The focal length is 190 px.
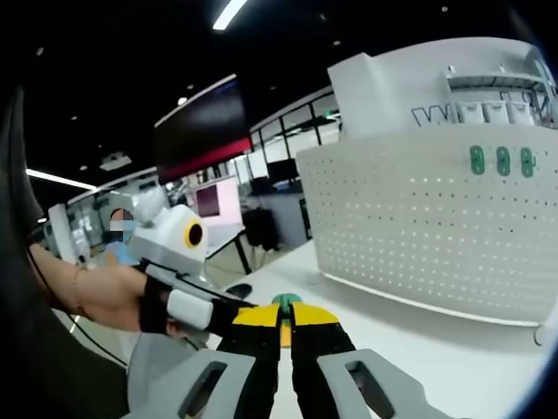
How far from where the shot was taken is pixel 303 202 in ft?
8.11

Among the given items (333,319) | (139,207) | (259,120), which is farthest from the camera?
(259,120)

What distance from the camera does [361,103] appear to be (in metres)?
2.28

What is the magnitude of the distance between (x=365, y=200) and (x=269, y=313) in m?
0.35

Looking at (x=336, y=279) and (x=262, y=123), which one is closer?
(x=336, y=279)

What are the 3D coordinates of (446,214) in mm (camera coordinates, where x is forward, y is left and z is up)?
(238, -285, -6)

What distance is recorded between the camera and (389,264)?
0.36 meters

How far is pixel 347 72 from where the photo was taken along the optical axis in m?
2.21

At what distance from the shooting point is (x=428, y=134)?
8.99 inches

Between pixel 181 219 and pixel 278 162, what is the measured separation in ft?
10.01

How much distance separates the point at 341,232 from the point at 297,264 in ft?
0.88

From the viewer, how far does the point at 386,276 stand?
37.7 centimetres

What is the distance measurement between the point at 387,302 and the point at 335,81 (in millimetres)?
3083

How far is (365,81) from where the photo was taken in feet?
6.85

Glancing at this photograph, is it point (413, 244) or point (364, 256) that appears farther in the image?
point (364, 256)

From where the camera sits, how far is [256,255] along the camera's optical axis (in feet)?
9.05

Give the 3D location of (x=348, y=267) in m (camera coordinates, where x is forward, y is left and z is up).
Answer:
(0.468, -0.182, -0.150)

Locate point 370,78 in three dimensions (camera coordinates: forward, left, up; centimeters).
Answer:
(200.7, -125.3, 184.2)

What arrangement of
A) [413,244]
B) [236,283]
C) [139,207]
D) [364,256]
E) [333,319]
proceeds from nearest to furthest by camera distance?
[333,319]
[139,207]
[413,244]
[364,256]
[236,283]

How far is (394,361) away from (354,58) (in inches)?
126.26

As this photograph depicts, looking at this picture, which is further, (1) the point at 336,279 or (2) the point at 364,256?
(1) the point at 336,279

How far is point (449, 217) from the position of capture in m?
0.23

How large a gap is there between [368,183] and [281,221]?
2410 mm
